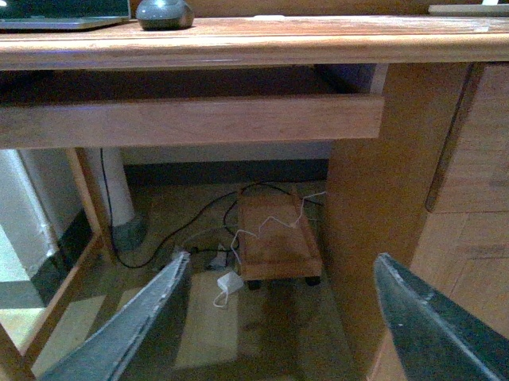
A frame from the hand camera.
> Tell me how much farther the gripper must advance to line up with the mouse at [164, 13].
0.340 metres along the approach axis.
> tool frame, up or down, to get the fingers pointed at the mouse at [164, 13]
Shift up.
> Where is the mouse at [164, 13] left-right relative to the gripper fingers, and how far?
Just about 0.113 metres to the left.
